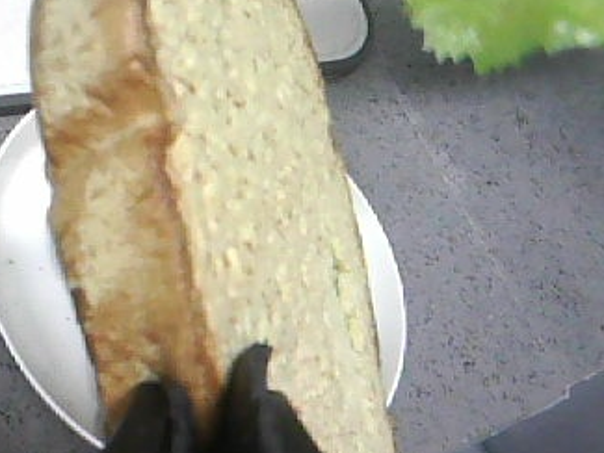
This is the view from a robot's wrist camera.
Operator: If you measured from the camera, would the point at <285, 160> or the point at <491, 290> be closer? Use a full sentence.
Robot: When the point at <285, 160> and the point at <491, 290> are compared by distance to the camera, the closer is the point at <285, 160>.
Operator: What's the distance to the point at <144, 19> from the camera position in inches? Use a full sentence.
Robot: The camera depth at the point at <144, 19> is 4.8in.
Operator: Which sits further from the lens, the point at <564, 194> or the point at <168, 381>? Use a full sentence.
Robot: Of the point at <168, 381> and the point at <564, 194>, the camera is farther from the point at <564, 194>.
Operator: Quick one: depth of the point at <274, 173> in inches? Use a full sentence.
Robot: The point at <274, 173> appears at a camera distance of 6.1in.
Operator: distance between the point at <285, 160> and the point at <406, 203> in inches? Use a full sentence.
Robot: The 3D distance between the point at <285, 160> and the point at <406, 203> comes to 12.2in.
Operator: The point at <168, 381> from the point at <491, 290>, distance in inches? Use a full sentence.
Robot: From the point at <168, 381> to the point at <491, 290> it is 14.3in.
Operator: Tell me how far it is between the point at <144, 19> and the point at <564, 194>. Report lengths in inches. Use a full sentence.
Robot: Going straight from the point at <144, 19> to the point at <564, 194> covers 17.4in.
